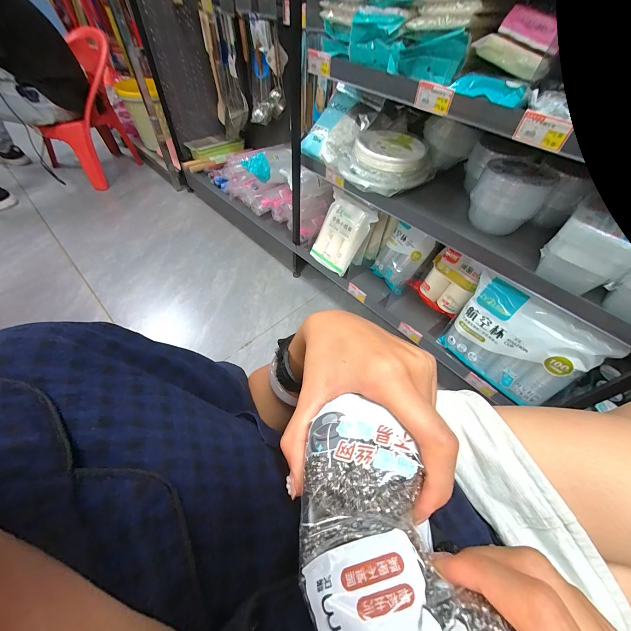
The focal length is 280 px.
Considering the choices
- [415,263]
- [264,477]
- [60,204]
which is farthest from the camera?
[60,204]

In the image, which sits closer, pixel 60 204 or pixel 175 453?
pixel 175 453

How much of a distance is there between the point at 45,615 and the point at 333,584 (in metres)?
0.105

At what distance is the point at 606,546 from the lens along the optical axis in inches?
10.17

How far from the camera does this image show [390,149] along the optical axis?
70.7cm

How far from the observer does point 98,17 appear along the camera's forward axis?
3.785 feet

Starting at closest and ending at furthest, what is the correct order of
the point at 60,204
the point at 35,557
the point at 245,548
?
1. the point at 35,557
2. the point at 245,548
3. the point at 60,204

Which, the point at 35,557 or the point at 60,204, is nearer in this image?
the point at 35,557

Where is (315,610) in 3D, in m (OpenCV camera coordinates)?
(0.000, 0.116, 0.108)

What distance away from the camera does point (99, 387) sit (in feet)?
0.494

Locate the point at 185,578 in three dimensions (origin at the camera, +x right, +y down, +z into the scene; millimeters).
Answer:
(-55, 111, 116)

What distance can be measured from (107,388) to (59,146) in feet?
5.562

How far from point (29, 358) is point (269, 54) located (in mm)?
1200

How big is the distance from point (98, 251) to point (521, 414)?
57.80 inches

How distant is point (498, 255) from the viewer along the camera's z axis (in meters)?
0.588

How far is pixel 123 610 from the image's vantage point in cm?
11.2

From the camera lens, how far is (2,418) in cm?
11.9

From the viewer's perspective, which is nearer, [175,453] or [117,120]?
[175,453]

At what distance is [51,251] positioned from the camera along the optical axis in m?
1.114

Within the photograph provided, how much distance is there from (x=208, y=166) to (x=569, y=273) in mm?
1328

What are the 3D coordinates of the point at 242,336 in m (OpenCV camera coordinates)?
(-0.254, 0.074, 0.960)

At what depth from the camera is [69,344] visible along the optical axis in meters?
0.160

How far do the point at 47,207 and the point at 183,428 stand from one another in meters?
1.678
